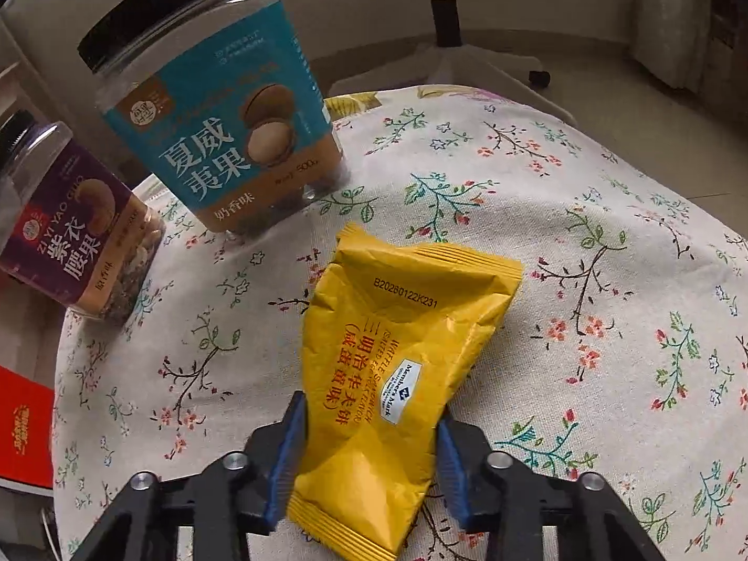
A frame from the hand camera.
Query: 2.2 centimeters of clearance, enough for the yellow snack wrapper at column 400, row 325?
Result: No.
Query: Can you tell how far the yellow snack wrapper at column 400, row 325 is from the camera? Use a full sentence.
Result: The yellow snack wrapper at column 400, row 325 is at a depth of 11.7 centimeters.
